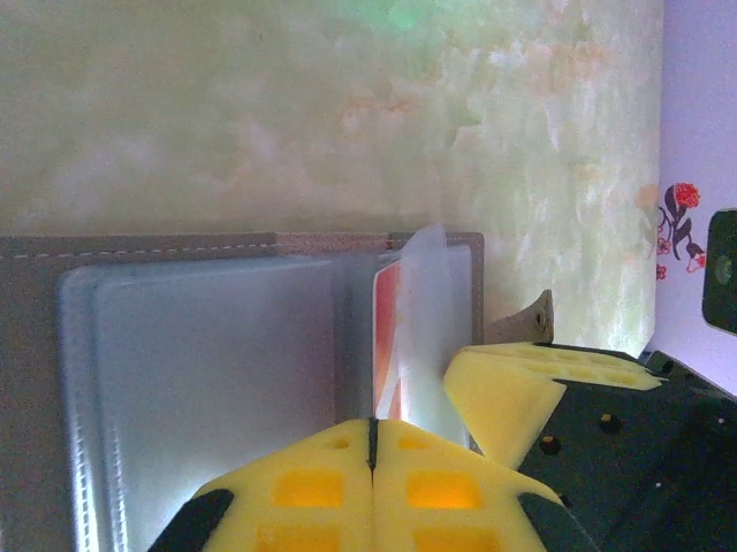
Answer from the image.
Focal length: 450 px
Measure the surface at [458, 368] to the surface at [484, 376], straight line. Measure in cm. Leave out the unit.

1.1

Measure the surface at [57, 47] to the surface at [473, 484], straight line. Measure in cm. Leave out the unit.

9.7

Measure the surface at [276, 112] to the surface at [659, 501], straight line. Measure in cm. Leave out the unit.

14.8

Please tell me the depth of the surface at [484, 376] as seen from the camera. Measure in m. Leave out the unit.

0.146

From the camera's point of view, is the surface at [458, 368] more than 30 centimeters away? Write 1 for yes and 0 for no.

0

